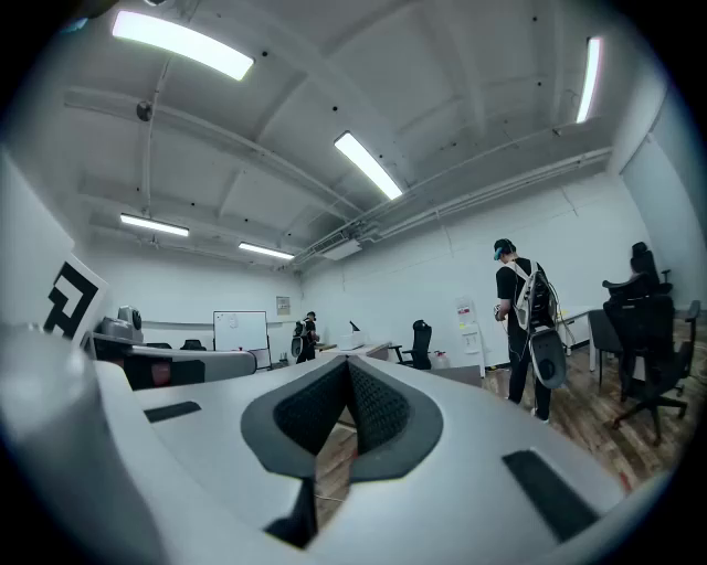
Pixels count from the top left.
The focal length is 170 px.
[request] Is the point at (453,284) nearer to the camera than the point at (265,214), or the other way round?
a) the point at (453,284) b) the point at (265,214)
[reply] a
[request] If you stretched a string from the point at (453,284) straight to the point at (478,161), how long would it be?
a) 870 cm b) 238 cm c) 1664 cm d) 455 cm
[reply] b
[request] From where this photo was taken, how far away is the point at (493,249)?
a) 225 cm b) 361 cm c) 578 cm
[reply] a
